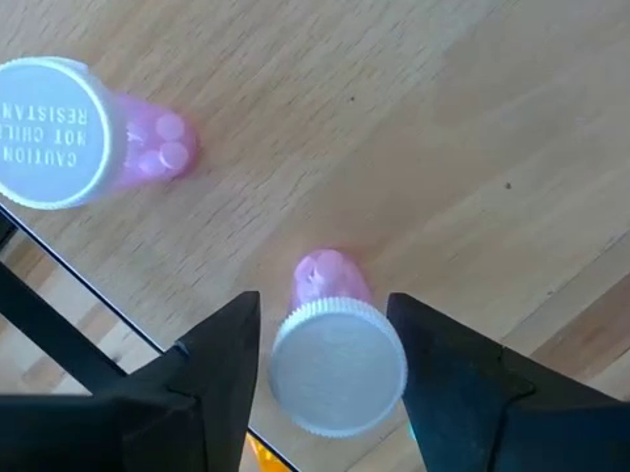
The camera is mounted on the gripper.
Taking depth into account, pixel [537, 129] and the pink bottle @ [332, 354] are 10 cm apart.
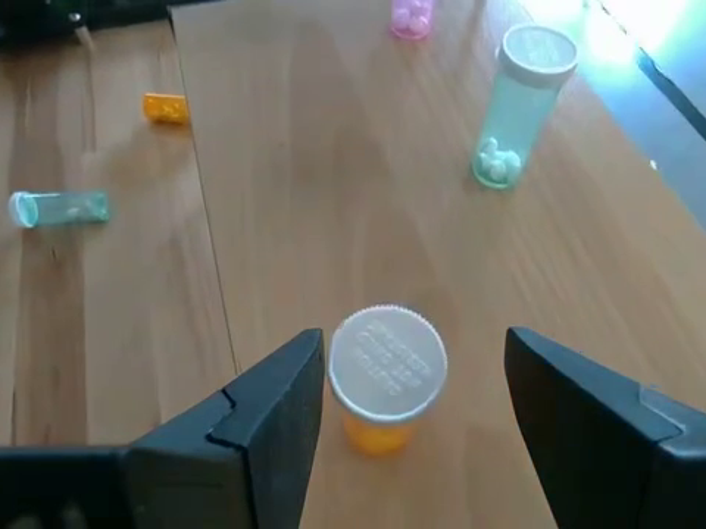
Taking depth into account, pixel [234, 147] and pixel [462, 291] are 12 cm apart.
